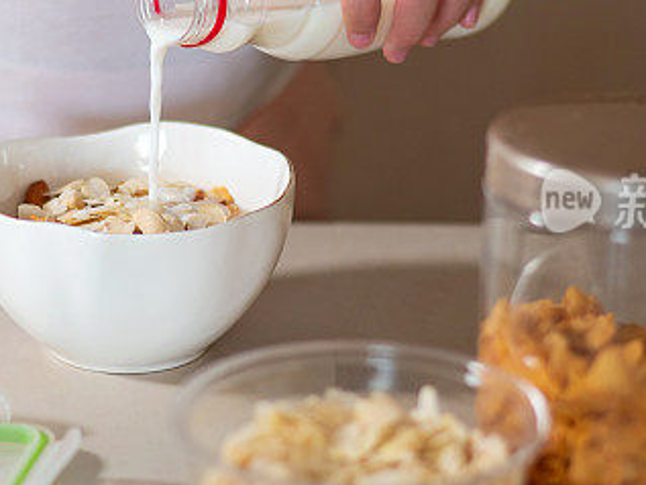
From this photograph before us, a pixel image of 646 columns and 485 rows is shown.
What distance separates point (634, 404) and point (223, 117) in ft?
1.77

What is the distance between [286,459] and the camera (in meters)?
0.63

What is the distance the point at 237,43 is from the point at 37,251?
16 cm

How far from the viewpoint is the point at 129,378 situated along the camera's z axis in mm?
840

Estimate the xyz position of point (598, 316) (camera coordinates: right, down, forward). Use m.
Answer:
(0.11, 0.03, 0.72)

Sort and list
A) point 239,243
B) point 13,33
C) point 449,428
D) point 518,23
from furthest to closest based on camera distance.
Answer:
point 518,23
point 13,33
point 239,243
point 449,428

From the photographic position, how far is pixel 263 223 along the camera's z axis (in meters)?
0.82

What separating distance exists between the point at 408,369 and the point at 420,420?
0.13 feet

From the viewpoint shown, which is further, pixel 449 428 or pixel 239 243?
pixel 239 243

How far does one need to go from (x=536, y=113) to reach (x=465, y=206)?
1559 millimetres

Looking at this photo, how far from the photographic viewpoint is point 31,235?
789 millimetres

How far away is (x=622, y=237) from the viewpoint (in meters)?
0.71

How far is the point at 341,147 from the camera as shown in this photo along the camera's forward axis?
7.45ft

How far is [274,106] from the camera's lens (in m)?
1.20

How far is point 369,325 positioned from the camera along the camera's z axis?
3.03 feet

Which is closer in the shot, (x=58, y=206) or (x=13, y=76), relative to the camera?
(x=58, y=206)

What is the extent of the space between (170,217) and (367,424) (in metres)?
0.22

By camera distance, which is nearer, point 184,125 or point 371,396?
point 371,396

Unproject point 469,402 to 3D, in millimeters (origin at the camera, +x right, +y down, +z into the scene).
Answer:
(58, 64, 687)

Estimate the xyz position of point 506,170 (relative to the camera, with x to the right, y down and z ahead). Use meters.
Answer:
(0.08, -0.03, 0.72)

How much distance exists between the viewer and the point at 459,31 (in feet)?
3.11

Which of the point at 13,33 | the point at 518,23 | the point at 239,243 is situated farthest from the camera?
the point at 518,23

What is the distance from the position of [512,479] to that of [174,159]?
1.22 ft
